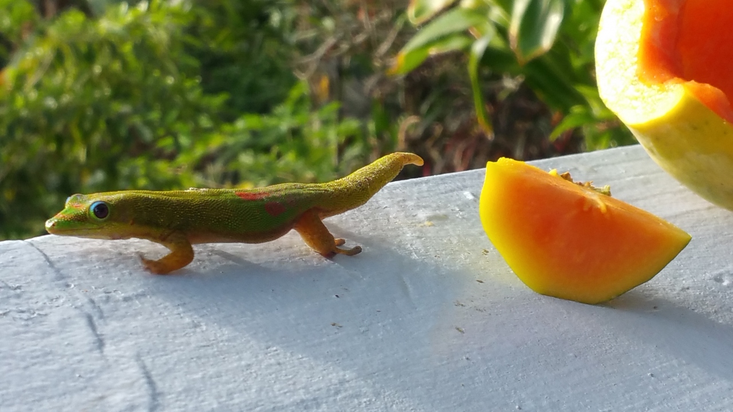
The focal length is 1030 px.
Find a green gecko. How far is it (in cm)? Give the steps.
Location: (224, 214)
Edges: (48, 232), (421, 164)
Size in pixels = √((421 - 48)² + (232 - 164)²) = 379 px
Real size ≈ 9.3 cm
Distance from the camera = focal length × real size / size in pixels = 1030 × 9.3 / 379 = 25.3 cm
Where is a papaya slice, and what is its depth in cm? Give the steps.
Location: (572, 234)
Edges: (481, 200), (662, 268)
Size in pixels = √((662 - 481)² + (268 - 200)²) = 193 px
Real size ≈ 4.8 cm
Distance from the camera = focal length × real size / size in pixels = 1030 × 4.8 / 193 = 25.6 cm
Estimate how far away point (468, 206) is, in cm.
29.8
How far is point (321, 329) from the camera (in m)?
0.23
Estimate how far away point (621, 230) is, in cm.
25.4
